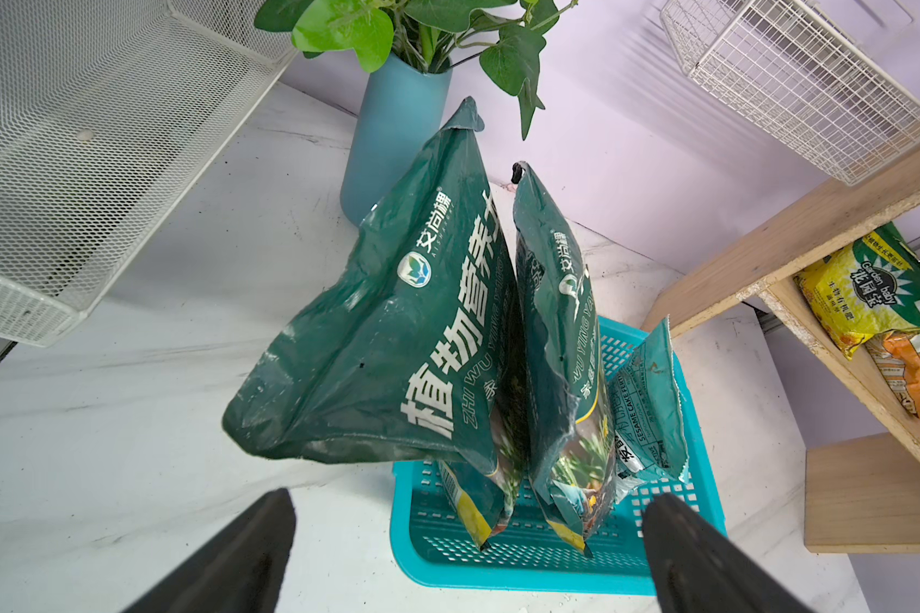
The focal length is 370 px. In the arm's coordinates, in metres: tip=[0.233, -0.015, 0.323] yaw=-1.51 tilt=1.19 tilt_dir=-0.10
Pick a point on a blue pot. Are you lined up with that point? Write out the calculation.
Blue pot: at (405, 98)
Going straight down, the gripper lands at: (343, 592)
Gap right in the image: about -0.046 m (as if seen from straight overhead; perspective puts the point's pixel right of the landing spot)
Gap up in the image: about 0.342 m
Image right, in the arm's axes = (cos(yaw), sin(yaw)) = (cos(-1.51), sin(-1.51)) = (0.061, -0.998)
Image up, in the arm's axes = (-sin(yaw), cos(yaw)) = (0.998, 0.061)
Move = gap right * image right + gap up * image up = -0.046 * (0.061, -0.998) + 0.342 * (0.998, 0.061) = (0.339, 0.067) m
New position = tip + move = (0.233, -0.015) + (0.339, 0.067) = (0.572, 0.052) m
Distance to move = sqrt(0.339^2 + 0.067^2) = 0.346 m
Lined up (within 0.02 m)? 0.346 >= 0.02, so no
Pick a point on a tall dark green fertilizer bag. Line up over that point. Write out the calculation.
Tall dark green fertilizer bag: at (390, 375)
Going straight down, the gripper lands at: (343, 592)
Gap right in the image: about -0.023 m (as if seen from straight overhead; perspective puts the point's pixel right of the landing spot)
Gap up in the image: about 0.056 m
Image right, in the arm's axes = (cos(yaw), sin(yaw)) = (cos(-1.51), sin(-1.51)) = (0.061, -0.998)
Image up, in the arm's axes = (-sin(yaw), cos(yaw)) = (0.998, 0.061)
Move = gap right * image right + gap up * image up = -0.023 * (0.061, -0.998) + 0.056 * (0.998, 0.061) = (0.054, 0.026) m
New position = tip + move = (0.233, -0.015) + (0.054, 0.026) = (0.287, 0.011) m
Distance to move = sqrt(0.054^2 + 0.026^2) = 0.060 m
Lined up before moving (within 0.02 m)? 0.060 >= 0.02, so no
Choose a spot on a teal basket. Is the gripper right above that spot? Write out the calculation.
Teal basket: at (528, 561)
Going straight down, the gripper lands at: (343, 592)
Gap right in the image: about 0.134 m
Gap up in the image: about 0.019 m
Image right, in the arm's axes = (cos(yaw), sin(yaw)) = (cos(-1.51), sin(-1.51)) = (0.061, -0.998)
Image up, in the arm's axes = (-sin(yaw), cos(yaw)) = (0.998, 0.061)
Move = gap right * image right + gap up * image up = 0.134 * (0.061, -0.998) + 0.019 * (0.998, 0.061) = (0.027, -0.133) m
New position = tip + move = (0.233, -0.015) + (0.027, -0.133) = (0.260, -0.148) m
Distance to move = sqrt(0.027^2 + (-0.133)^2) = 0.136 m
Lined up (within 0.02 m)? 0.136 >= 0.02, so no
